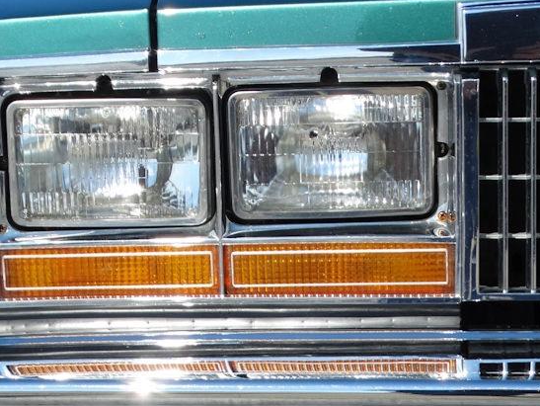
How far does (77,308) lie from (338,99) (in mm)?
510

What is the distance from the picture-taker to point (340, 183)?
192cm

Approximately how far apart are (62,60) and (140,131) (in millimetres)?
156

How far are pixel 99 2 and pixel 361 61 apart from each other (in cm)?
40

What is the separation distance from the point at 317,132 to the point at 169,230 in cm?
27

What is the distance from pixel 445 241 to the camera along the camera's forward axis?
1871 millimetres

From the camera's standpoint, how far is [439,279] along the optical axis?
6.16 feet

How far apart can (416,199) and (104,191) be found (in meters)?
0.48

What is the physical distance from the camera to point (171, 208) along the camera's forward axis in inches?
76.3

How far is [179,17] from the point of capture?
185 cm

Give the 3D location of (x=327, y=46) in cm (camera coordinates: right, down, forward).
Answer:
(8, -22, 181)

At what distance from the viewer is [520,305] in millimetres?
1902

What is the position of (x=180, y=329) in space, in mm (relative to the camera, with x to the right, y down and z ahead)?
(-136, 191, 1919)

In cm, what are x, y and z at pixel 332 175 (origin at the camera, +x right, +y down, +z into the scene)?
(9, -4, 192)

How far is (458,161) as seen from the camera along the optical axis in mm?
1832

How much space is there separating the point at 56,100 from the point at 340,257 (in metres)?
0.48

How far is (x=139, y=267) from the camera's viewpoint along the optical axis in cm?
193

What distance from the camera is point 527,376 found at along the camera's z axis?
1714 mm
